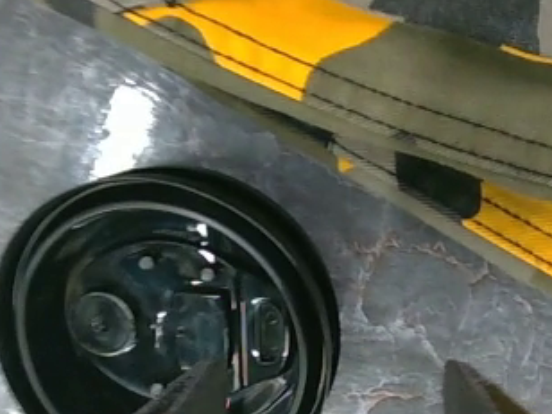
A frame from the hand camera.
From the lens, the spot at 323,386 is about 18.4 cm away.
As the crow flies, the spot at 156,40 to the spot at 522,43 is 8.4 cm.
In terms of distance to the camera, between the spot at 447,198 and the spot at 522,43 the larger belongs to the spot at 447,198.
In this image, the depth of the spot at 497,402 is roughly 10.8 cm.
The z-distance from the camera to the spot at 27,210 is 21.5 cm.
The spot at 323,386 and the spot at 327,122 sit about 7.0 cm from each other.
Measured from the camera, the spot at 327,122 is 16.8 cm away.
